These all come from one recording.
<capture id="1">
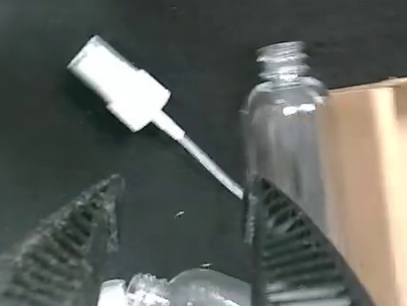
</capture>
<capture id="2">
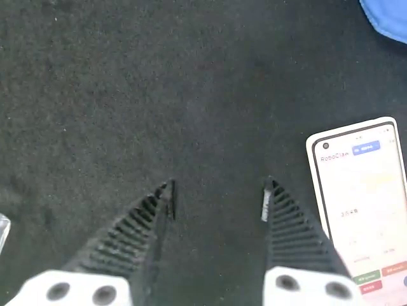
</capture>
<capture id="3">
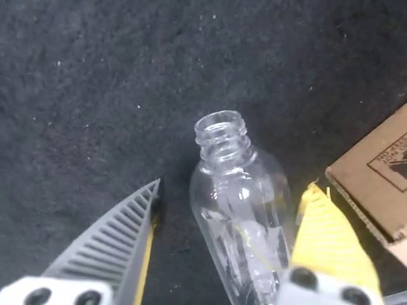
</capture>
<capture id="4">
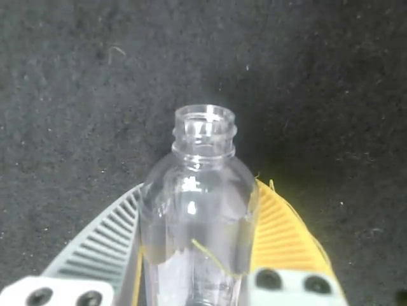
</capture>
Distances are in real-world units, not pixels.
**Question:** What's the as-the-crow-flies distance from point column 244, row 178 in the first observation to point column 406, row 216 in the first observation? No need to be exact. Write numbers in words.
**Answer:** nine centimetres

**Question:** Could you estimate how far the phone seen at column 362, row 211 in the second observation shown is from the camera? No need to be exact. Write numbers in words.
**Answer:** twenty-three centimetres

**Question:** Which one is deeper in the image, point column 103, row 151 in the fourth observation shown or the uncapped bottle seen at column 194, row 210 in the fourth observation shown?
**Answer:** point column 103, row 151 in the fourth observation shown

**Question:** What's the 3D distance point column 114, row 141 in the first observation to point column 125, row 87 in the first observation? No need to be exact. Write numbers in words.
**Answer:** three centimetres

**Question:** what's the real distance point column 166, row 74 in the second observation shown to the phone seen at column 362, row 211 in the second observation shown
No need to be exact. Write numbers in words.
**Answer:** nineteen centimetres

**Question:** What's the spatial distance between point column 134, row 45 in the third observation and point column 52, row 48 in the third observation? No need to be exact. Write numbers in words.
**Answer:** three centimetres

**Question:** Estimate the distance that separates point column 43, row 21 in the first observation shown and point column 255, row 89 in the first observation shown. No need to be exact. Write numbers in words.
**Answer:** ten centimetres

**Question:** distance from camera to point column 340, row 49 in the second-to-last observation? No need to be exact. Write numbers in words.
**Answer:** twelve centimetres

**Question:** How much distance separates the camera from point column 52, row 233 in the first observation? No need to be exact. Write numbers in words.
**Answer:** eleven centimetres

